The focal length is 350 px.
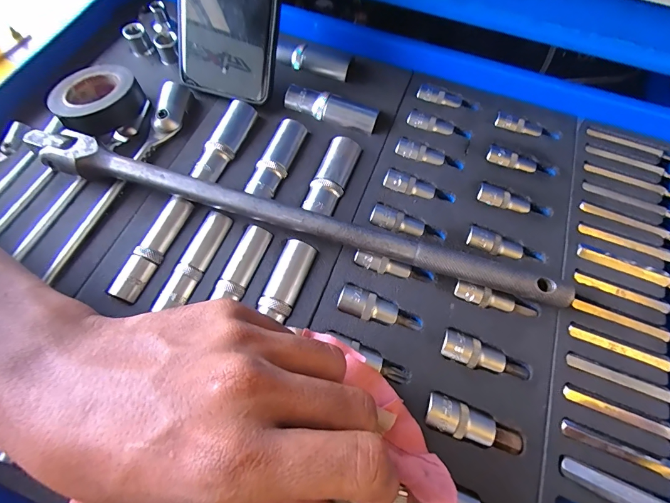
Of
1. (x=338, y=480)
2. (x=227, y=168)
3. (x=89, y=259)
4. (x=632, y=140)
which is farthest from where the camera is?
(x=632, y=140)

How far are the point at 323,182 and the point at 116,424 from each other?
18.7 cm

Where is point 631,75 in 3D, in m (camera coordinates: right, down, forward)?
(0.410, -0.244, 0.489)

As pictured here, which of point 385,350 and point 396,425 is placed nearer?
point 396,425

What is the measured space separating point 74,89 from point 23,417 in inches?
9.54

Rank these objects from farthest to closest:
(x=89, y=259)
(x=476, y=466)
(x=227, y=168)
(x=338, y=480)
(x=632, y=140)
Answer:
1. (x=632, y=140)
2. (x=227, y=168)
3. (x=89, y=259)
4. (x=476, y=466)
5. (x=338, y=480)

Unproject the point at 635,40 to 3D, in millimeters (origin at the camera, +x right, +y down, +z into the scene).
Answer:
(219, -154, 258)

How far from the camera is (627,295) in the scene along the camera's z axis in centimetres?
23.4

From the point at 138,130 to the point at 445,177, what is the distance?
0.24 m

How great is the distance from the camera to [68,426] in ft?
0.39

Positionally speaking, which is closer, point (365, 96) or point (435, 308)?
point (435, 308)

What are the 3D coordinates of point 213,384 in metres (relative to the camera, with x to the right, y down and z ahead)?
(-0.043, 0.047, 0.122)

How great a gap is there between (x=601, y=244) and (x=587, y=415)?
11.8cm

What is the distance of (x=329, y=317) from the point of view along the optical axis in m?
0.22

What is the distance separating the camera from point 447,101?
30.2 centimetres

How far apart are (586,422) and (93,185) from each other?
348mm

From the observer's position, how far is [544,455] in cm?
19.3

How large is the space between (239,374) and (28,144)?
246 mm

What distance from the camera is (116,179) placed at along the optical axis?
24.1 cm

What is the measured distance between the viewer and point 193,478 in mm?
109

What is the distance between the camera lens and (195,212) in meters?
0.24

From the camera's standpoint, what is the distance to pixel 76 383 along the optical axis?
127 millimetres

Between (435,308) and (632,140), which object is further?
(632,140)
